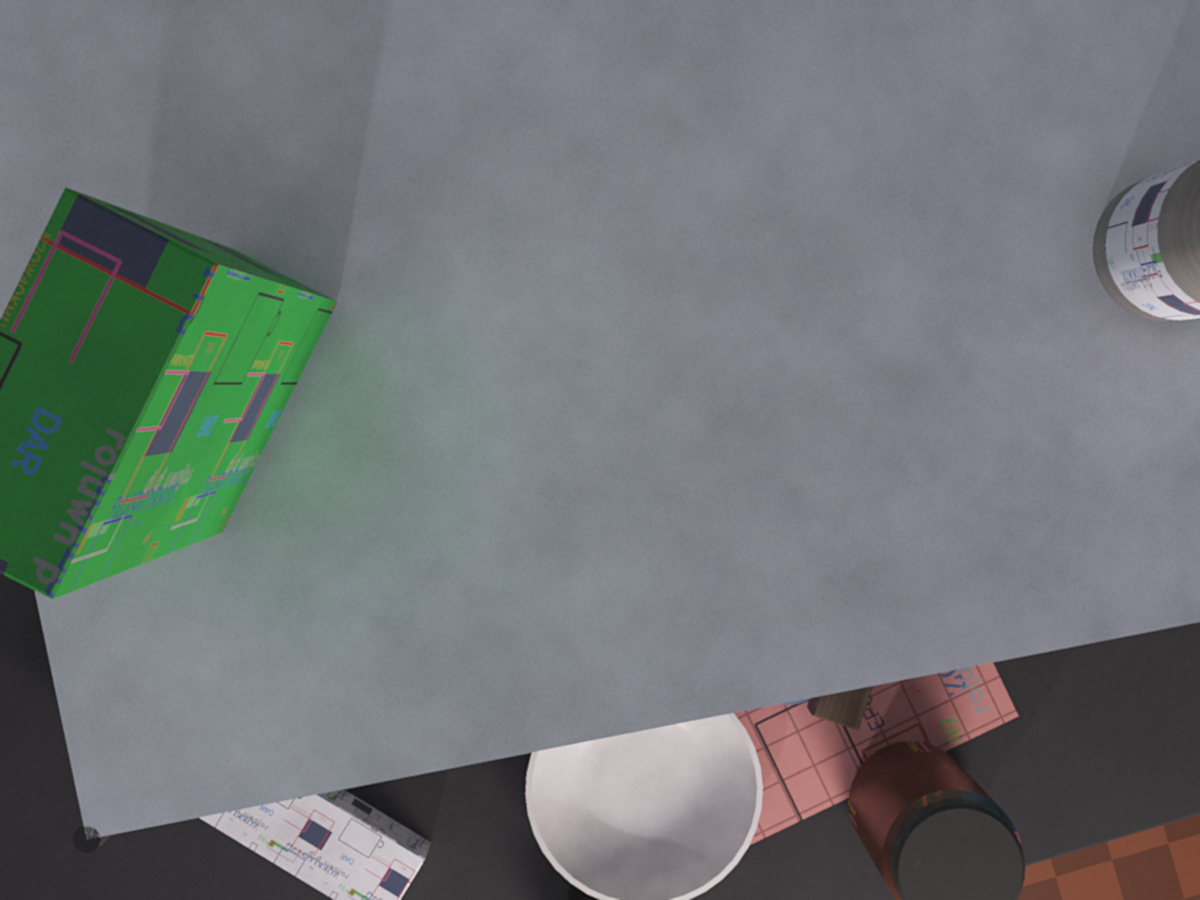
Any idea how far the bowl at 648,808 is from the jar at 934,827 (inches)? Roughly is fine.
Answer:
Around 8in
The bowl at 648,808 farther than pixel 592,380 by (inches)? Roughly is fine.
Answer:
Around 17in
Camera-to-box at 136,391 range (inches)? Roughly is fine.
Answer:
Around 16in
Tell me which of the jar at 934,827 and pixel 151,232 sits nearer to the lens.
Answer:
Pixel 151,232
How far do you reckon pixel 757,664 is from the box at 136,391 (inches)? Roughly is fine.
Answer:
Around 10in
So how far is pixel 592,380 from pixel 300,839 (inches)? Roughly is fine.
Answer:
Around 19in
Estimate depth: pixel 360,826. [inches] Roughly is fine.
Answer:
Around 39in
